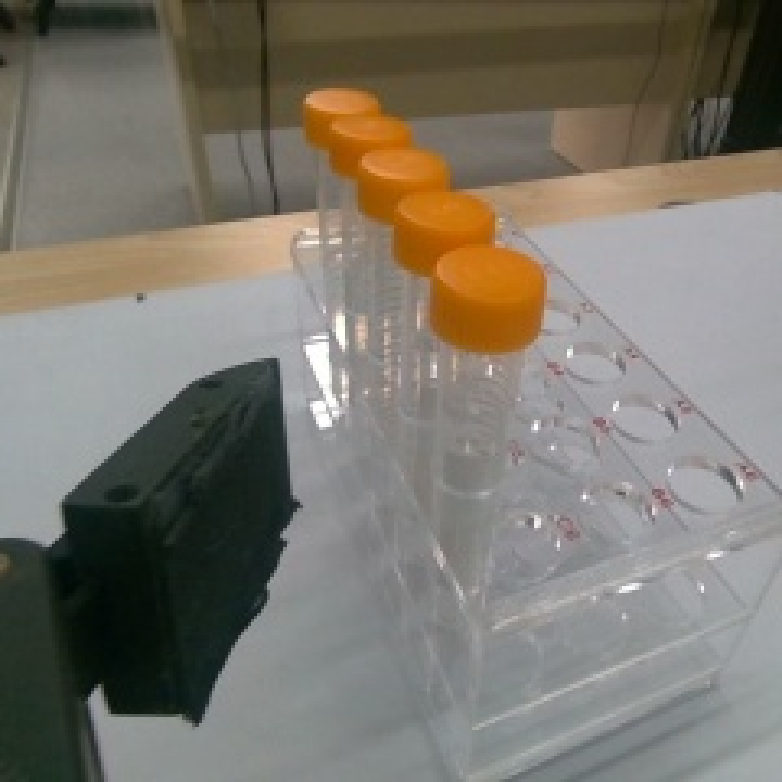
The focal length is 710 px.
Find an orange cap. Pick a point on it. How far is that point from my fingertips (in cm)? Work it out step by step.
Where the fingertips would meet: pixel (543, 403), depth ≈ 11.2 cm
Orange cap: pixel (490, 278), depth ≈ 12.6 cm
Ahead = object depth - fingertip depth = 12.6 - 11.2 = 1.4 cm
Right of the fingertips ≈ -0.8 cm
Down from the fingertips ≈ -2.2 cm
Total distance = √(ahead² + right² + down²) = √(1.4² + (-0.8)² + (-2.2)²) = 2.7 cm
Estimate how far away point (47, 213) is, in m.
1.80
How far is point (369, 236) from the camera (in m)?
0.17
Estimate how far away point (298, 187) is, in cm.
201.7
